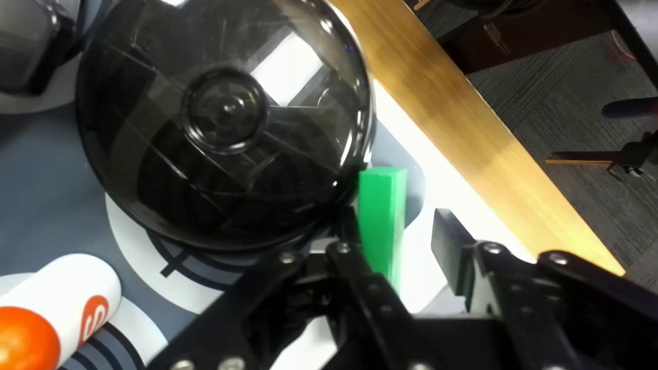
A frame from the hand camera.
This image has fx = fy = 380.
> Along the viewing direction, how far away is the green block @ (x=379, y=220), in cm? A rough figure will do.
It's roughly 15 centimetres from the lens.
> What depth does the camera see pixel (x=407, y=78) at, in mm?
Close to 688 millimetres.
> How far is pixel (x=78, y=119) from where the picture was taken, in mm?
Roughly 147 millimetres.
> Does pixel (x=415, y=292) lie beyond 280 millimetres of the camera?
nope
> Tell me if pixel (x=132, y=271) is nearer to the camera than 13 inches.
yep
